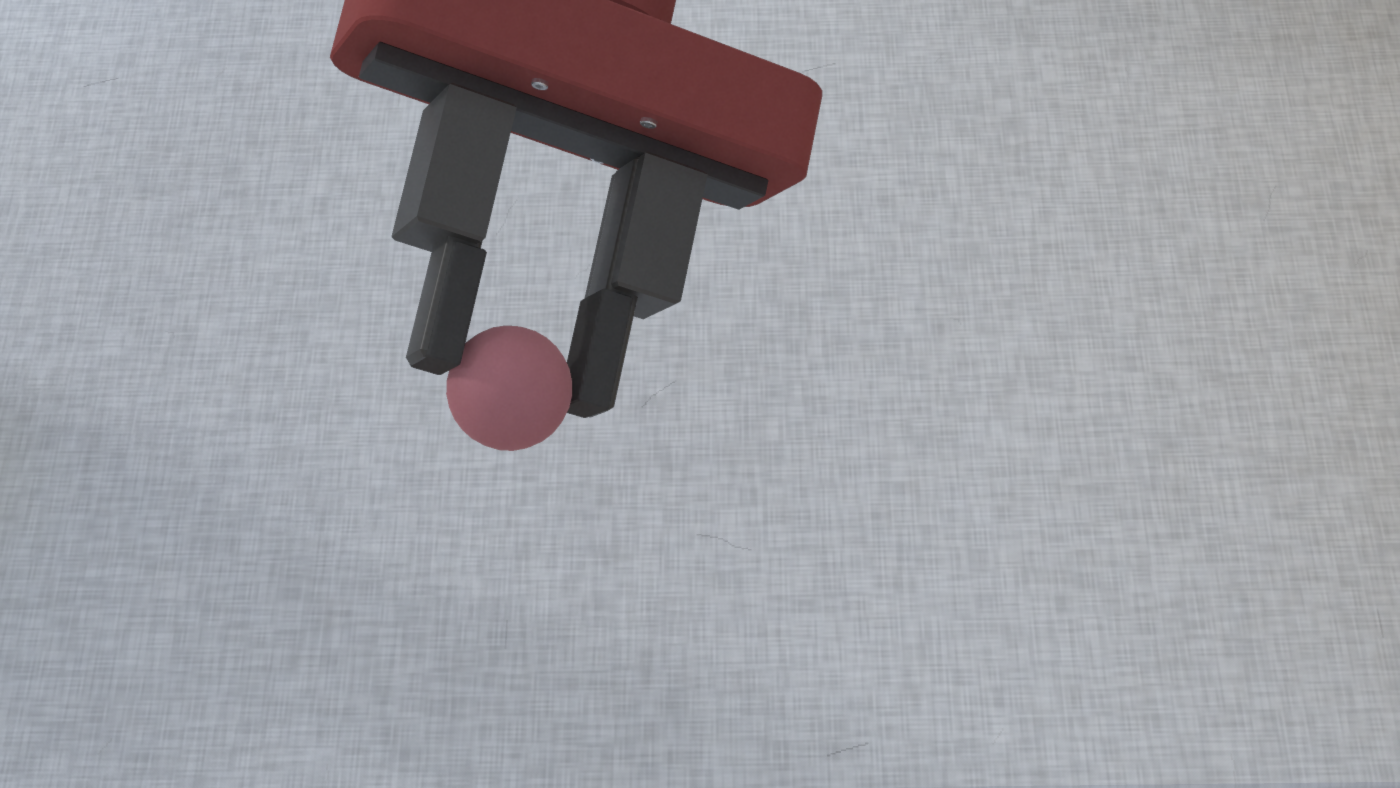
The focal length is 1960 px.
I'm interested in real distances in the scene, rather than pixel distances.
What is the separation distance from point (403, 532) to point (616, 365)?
0.212 metres

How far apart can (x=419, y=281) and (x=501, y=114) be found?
0.857 ft

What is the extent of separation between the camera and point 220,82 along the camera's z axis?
0.868 m

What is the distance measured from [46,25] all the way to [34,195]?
99 millimetres

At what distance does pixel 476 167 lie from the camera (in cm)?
54.9

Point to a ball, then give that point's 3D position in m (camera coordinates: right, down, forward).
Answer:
(509, 388), at (-0.053, -0.002, 0.540)

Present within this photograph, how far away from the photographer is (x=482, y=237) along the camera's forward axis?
1.793 feet

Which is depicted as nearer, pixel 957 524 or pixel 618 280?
pixel 618 280

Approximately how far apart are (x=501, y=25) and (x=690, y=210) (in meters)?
0.078

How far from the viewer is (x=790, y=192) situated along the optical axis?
825 millimetres

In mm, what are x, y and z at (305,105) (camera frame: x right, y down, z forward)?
(-173, -127, 859)

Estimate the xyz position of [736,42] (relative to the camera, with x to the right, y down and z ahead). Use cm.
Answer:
(1.6, -15.6, 87.1)

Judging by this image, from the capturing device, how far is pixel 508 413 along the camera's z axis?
0.541 meters

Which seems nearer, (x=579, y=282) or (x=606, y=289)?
(x=606, y=289)

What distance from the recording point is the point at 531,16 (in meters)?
0.548

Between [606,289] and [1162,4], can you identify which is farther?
[1162,4]

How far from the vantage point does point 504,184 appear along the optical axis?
83.2 centimetres

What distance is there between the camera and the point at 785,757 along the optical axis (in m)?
0.691
